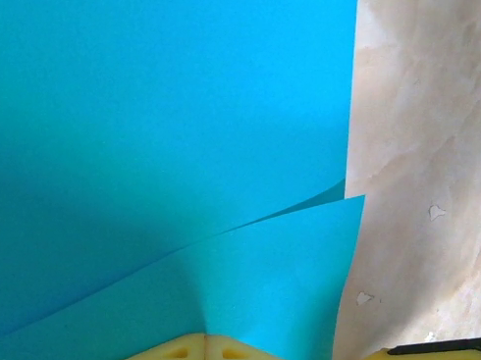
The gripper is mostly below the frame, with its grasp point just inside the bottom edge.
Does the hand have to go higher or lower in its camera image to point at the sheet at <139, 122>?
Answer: up
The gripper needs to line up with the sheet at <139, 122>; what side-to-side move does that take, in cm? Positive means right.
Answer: -1.2
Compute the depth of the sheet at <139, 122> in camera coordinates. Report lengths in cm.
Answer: 6.8
